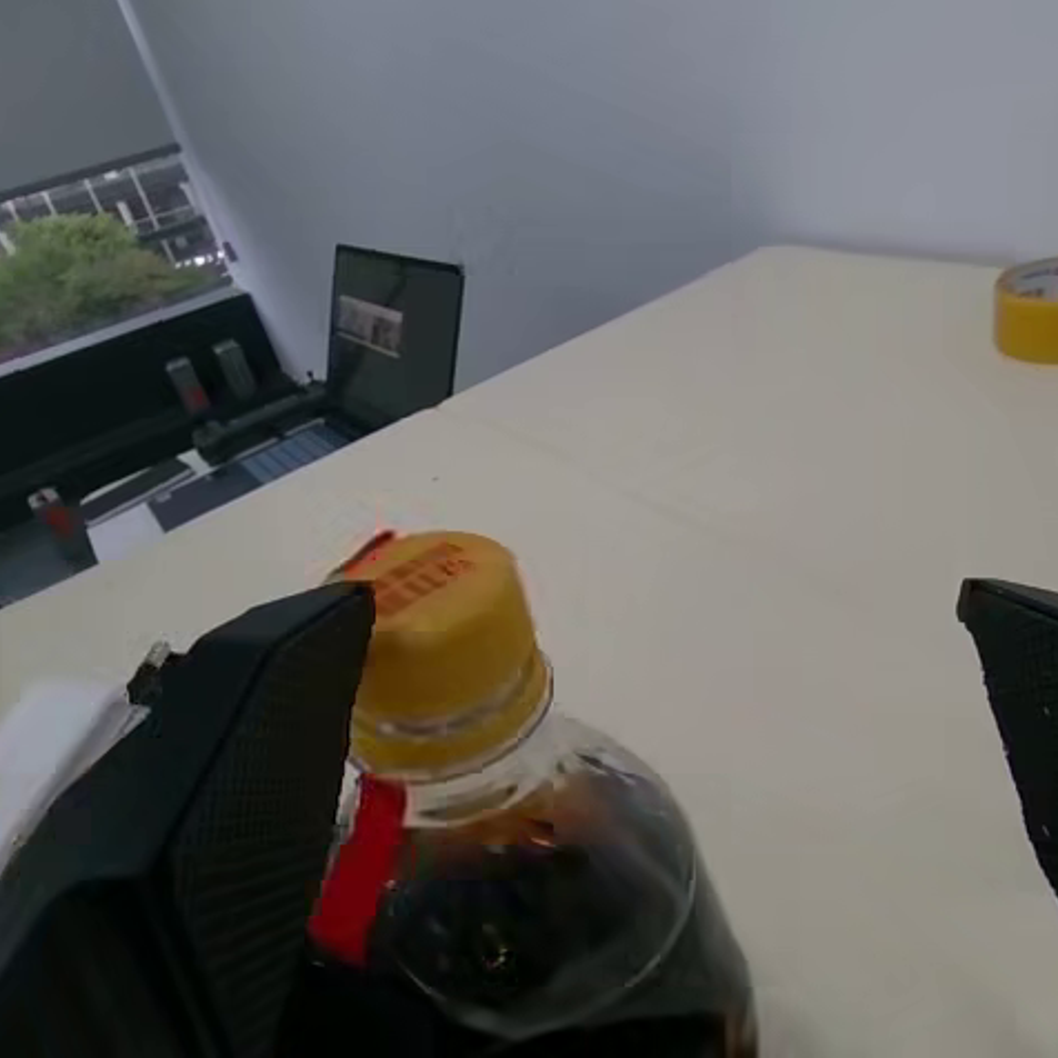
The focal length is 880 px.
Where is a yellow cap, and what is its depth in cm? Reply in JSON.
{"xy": [452, 679], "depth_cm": 10.2}
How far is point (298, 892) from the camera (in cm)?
7.6
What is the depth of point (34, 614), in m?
0.57
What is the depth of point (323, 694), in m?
0.08
